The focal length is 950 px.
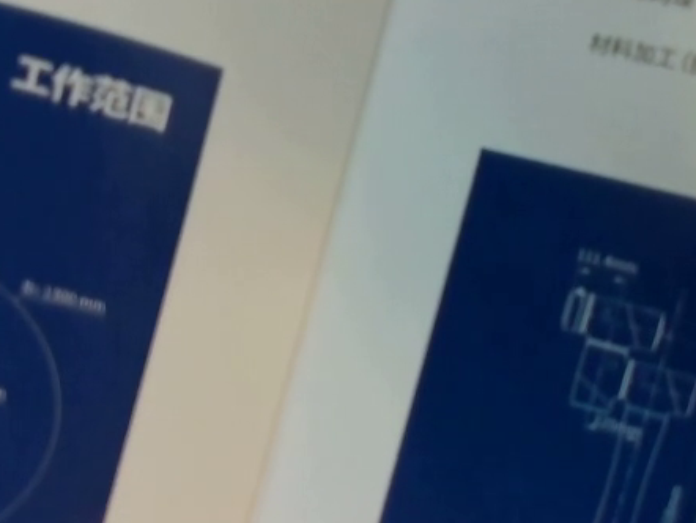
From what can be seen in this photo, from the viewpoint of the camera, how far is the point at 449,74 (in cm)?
11.7

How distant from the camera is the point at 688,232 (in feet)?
0.371

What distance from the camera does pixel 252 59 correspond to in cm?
11.9

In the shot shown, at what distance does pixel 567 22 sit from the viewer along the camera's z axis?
0.116 m

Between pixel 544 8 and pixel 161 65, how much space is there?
47mm

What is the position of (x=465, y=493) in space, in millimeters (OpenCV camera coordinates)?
(14, 28, 115)

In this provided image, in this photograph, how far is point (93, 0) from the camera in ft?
0.401

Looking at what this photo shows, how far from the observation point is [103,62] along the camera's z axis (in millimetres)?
121

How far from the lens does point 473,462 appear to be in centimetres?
11.5

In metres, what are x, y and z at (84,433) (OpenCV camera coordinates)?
(-0.033, 0.022, 0.120)

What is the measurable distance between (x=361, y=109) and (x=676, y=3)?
0.039 metres

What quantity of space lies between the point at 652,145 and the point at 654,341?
2.3cm

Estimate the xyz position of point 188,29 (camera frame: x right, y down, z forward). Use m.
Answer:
(-0.019, -0.028, 0.121)

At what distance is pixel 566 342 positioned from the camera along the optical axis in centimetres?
11.4

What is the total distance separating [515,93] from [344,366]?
0.128 ft

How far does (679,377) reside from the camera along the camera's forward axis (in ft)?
0.368

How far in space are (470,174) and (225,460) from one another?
4.6 cm

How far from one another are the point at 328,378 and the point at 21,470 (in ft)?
0.132
